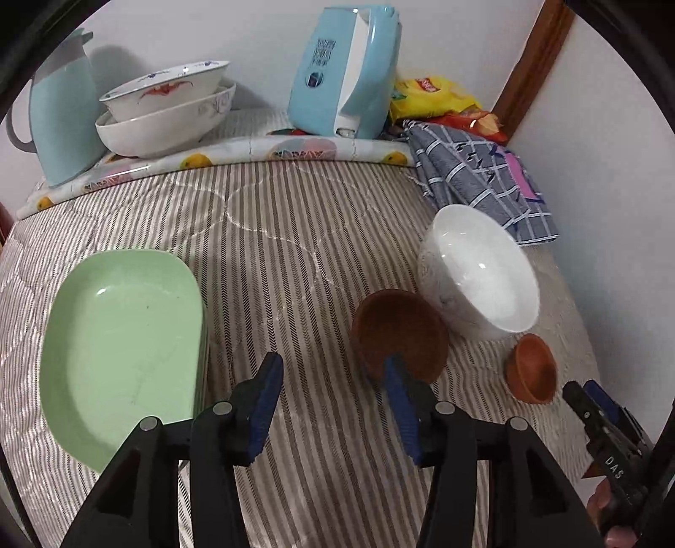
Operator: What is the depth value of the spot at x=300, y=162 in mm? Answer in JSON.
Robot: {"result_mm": 278}
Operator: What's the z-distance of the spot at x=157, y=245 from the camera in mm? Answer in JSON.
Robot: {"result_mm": 188}
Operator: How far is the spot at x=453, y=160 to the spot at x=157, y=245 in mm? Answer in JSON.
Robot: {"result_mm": 321}
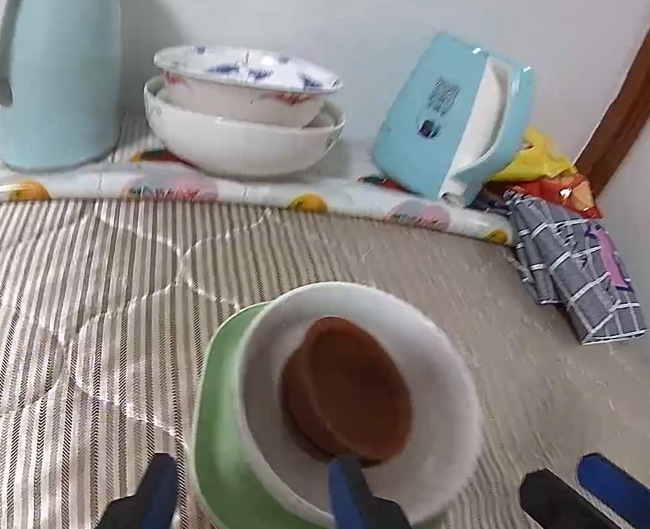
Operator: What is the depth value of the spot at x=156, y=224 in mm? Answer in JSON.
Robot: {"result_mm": 310}
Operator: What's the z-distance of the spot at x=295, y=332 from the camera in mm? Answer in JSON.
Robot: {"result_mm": 191}
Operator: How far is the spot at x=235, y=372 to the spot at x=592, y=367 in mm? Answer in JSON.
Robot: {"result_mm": 444}
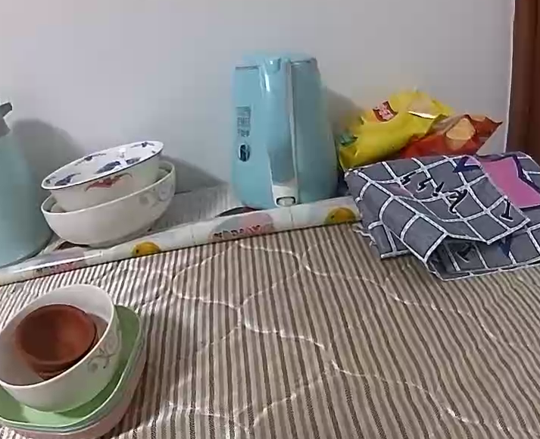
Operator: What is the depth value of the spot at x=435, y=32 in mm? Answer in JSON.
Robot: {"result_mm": 693}
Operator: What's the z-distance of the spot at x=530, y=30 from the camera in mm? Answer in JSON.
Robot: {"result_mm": 657}
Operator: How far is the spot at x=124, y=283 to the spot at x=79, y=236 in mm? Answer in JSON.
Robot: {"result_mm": 101}
